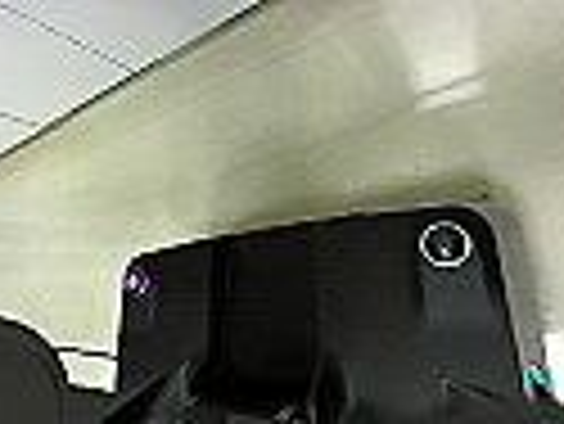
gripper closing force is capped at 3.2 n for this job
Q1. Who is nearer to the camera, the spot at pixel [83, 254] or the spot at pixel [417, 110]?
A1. the spot at pixel [417, 110]

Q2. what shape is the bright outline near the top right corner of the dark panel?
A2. a round ring

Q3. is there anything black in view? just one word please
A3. yes

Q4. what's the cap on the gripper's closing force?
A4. the closing force is capped at 3.2 n.

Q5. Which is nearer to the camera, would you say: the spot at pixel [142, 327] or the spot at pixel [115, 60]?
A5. the spot at pixel [142, 327]

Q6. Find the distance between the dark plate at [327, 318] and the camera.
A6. about 0.554 m

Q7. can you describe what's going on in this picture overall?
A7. a big black panel-like object with rounded corners fills the lower part of the view, with more dark parts in front of it. behind it is a pale, slightly shiny beige surface, and a white area with thin dark lines shows in the top left corner. the image is pretty blurry, so finer details are hard to make out.

